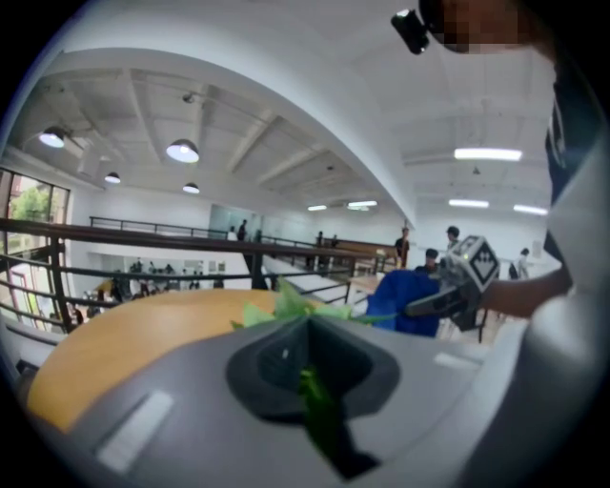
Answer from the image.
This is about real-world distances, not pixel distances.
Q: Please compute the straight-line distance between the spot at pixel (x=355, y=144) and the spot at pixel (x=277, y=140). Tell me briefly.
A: About 9.1 feet apart.
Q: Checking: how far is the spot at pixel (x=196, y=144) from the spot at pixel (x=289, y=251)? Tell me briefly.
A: Estimated: 15.1 feet.
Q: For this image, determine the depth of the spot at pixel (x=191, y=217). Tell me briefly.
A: 14.6 feet from the camera.
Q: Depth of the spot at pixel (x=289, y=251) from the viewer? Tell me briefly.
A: Roughly 3.6 feet.
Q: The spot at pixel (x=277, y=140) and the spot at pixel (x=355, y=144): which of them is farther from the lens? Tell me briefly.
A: Farther: the spot at pixel (x=277, y=140)
